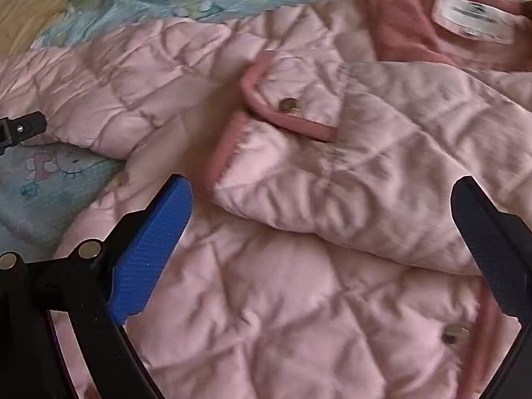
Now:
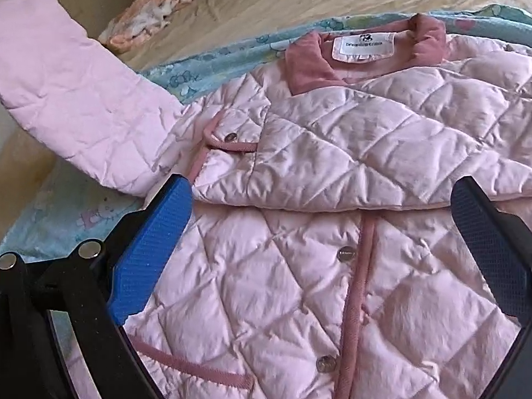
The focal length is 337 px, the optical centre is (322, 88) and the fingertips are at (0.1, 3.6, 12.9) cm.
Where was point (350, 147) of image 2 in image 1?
[486, 176]
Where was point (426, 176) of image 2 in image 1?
out of view
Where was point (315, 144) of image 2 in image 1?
[439, 160]
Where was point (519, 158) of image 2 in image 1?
out of view
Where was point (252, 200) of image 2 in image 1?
[323, 232]
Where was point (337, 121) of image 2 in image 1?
[466, 127]
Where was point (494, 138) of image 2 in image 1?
out of view
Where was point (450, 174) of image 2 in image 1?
out of view
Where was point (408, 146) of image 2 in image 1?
out of view
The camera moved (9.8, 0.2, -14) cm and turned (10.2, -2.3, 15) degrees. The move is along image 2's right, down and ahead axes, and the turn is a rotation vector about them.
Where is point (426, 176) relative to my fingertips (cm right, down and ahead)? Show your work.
Match in image 1: out of view, so can't triangulate
Estimated depth ≈ 26.4 cm
Right of the camera ≈ 8.7 cm
Down from the camera ≈ 7.4 cm
Offset = (right, down, depth) - fingertips = (8.7, 7.4, 26.4) - (0.1, 3.6, 12.9) = (8.6, 3.8, 13.5) cm
If I closed now, would that point be between the fingertips? no
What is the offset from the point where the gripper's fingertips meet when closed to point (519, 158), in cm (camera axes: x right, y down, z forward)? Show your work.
Match in image 1: out of view, so can't triangulate
Estimated depth ≈ 25.4 cm
Right of the camera ≈ 17.3 cm
Down from the camera ≈ 6.1 cm
Offset = (right, down, depth) - fingertips = (17.3, 6.1, 25.4) - (0.1, 3.6, 12.9) = (17.2, 2.5, 12.5) cm
If I closed now, would that point be between the fingertips? no
